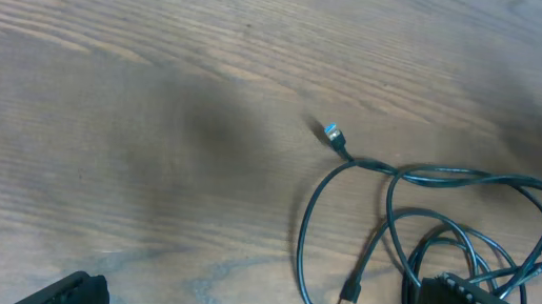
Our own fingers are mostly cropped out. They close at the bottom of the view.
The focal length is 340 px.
end effector to the small plug @ x=350, y=291 axial:
18.1 centimetres
TCP lateral offset to the small plug @ x=350, y=291:
8.5 centimetres to the right
